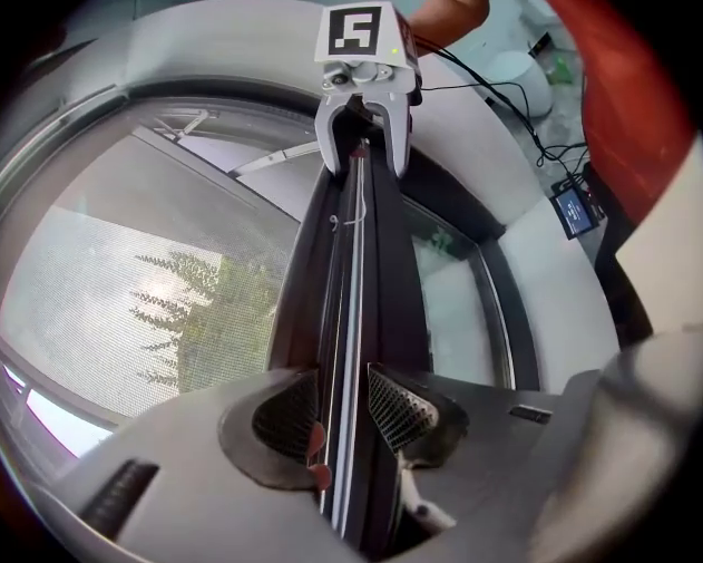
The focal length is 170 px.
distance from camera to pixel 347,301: 5 inches.
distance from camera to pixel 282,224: 22 inches.
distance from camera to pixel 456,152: 15 inches.
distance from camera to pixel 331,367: 4 inches.
